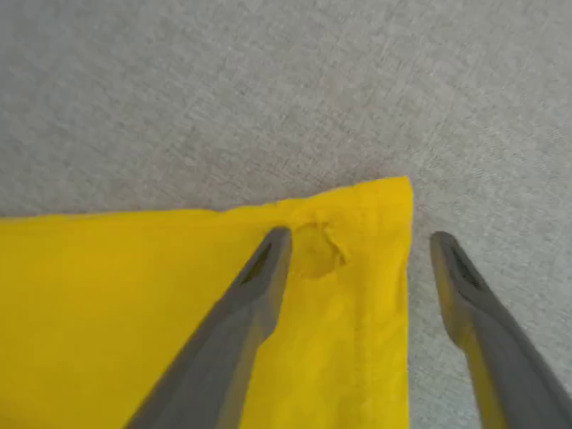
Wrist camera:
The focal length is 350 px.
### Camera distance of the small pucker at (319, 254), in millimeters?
Around 117 millimeters

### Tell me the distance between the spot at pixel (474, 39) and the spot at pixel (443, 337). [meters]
Around 0.109 meters

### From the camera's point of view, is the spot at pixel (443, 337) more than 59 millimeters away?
Yes

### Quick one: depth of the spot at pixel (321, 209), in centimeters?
Around 11.5 centimeters

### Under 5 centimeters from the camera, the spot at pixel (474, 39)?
No

